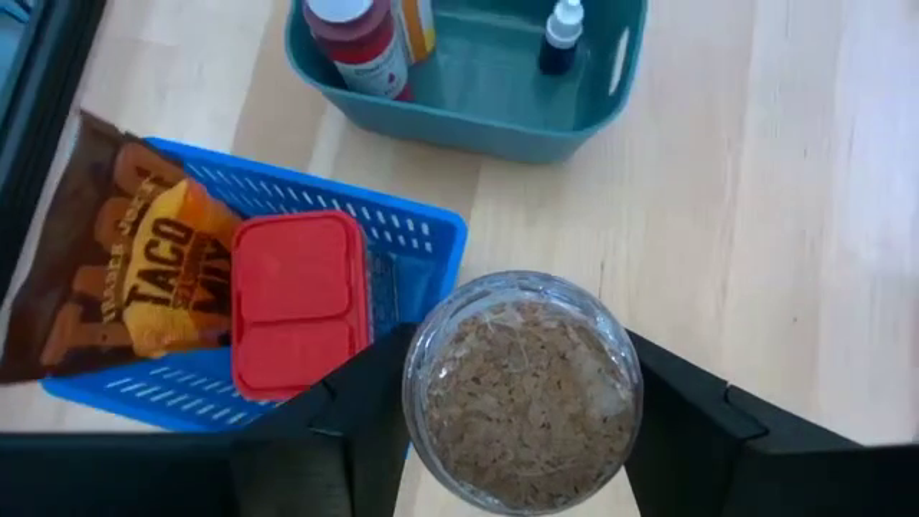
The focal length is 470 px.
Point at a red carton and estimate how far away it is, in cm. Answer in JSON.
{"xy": [295, 300], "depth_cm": 16.5}
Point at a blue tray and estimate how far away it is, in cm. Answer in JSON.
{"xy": [409, 230], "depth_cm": 21.3}
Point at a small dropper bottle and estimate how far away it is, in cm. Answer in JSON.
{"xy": [563, 36], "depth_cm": 23.1}
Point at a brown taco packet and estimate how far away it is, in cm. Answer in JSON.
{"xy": [137, 273], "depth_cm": 15.7}
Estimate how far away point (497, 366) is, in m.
0.07
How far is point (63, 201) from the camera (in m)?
0.13
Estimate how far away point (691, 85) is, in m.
0.26
